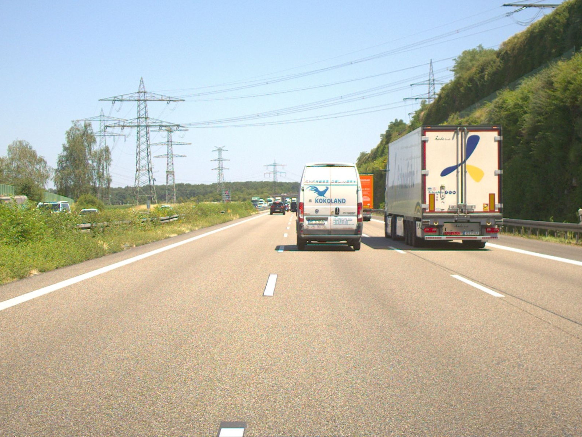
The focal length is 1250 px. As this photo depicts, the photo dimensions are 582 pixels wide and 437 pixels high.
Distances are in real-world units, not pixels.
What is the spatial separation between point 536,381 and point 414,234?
3543 cm

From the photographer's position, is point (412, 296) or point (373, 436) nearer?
point (373, 436)

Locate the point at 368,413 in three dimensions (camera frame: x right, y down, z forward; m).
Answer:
(0.55, 1.39, 8.97)

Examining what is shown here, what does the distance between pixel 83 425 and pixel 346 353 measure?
176 inches

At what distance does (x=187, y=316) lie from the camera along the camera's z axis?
1634cm

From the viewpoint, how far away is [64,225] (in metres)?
34.4

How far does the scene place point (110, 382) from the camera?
34.4ft

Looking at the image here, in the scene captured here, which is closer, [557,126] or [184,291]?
[184,291]

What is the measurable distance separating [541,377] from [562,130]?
56.9 meters

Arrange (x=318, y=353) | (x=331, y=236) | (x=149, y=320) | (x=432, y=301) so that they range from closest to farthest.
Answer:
(x=318, y=353), (x=149, y=320), (x=432, y=301), (x=331, y=236)

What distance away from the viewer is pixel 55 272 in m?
25.8

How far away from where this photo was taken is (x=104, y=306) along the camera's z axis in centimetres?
1755

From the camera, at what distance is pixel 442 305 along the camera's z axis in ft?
59.6

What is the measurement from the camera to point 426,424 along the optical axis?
857 cm

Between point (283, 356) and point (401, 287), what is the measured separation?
9752 millimetres

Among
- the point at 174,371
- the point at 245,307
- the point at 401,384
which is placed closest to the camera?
the point at 401,384

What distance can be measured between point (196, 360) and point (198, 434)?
3852mm

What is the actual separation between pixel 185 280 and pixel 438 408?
574 inches

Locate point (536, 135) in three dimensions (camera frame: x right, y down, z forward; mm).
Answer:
(14264, -4794, 72477)

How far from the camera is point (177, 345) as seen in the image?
43.0 ft

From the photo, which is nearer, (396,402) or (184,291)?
(396,402)

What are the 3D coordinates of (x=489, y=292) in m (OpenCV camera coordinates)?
(3.31, 1.21, 20.78)

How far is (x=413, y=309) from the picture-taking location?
17.6 m
